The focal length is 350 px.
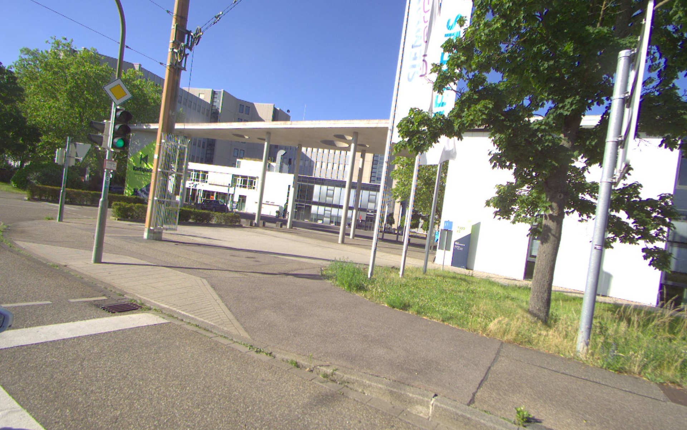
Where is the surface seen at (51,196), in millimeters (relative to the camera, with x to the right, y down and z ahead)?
(-22029, -2053, 26506)

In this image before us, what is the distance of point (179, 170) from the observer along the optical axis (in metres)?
11.7

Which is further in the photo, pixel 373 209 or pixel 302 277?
pixel 373 209

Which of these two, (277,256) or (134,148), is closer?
(277,256)

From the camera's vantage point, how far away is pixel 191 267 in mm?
8283

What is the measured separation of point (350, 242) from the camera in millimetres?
27405

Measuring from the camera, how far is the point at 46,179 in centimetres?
3112

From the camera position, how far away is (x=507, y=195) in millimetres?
11514

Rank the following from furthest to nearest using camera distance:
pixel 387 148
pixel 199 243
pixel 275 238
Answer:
pixel 275 238
pixel 199 243
pixel 387 148

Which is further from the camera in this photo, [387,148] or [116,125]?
[116,125]

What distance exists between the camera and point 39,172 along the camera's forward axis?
31407 mm

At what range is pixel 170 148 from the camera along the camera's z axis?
459 inches

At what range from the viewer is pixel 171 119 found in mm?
11812

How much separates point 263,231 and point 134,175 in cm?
2217

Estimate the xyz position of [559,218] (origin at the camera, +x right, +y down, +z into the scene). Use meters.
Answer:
(4.76, -0.12, 7.85)

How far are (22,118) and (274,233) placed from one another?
1032 inches

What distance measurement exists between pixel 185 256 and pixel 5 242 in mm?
4195

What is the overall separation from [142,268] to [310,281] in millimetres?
3621

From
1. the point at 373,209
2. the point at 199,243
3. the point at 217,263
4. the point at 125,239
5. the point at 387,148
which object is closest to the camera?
the point at 217,263

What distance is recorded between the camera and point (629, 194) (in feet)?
29.3

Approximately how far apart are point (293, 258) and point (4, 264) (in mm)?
7097

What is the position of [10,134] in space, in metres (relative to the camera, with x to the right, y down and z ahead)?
(-33.27, -8.63, 35.14)

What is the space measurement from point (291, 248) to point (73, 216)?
1169cm
